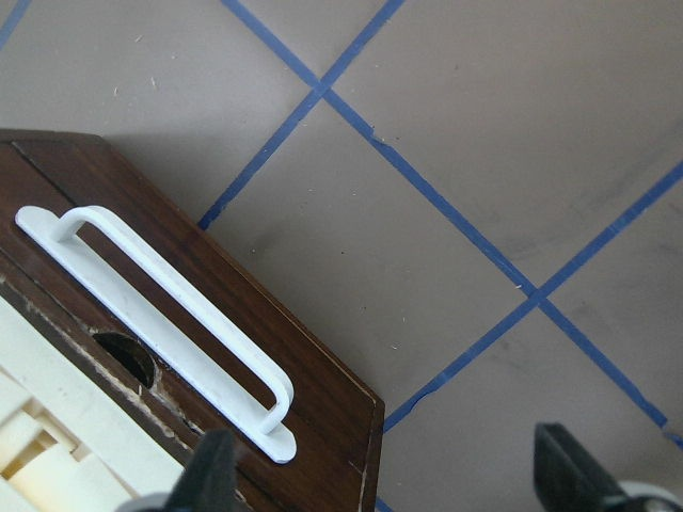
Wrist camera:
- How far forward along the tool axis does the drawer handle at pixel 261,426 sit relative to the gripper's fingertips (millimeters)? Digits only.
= 113
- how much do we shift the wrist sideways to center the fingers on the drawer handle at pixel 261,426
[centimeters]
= 5.9 left
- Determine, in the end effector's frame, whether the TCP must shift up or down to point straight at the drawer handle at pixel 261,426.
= down
